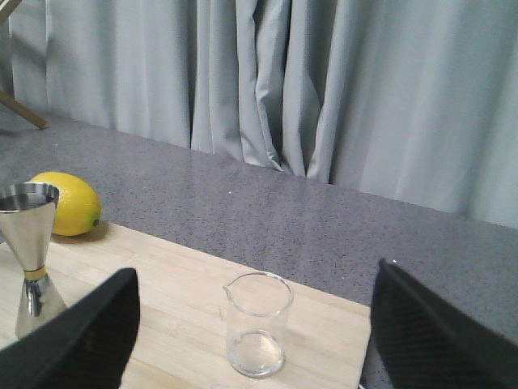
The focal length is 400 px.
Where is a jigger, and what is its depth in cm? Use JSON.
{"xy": [27, 203], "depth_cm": 29.1}
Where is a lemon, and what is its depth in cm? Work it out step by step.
Location: (78, 212)
Edge pixels: (57, 172), (83, 232)
Apparent size = √((83 - 57)² + (232 - 172)²) = 65 px
Actual size ≈ 7.1 cm
Depth = focal length × actual size / apparent size = 400 × 7.1 / 65 = 43.7 cm
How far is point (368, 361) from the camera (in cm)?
33.7
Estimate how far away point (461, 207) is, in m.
0.624
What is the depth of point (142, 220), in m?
0.516
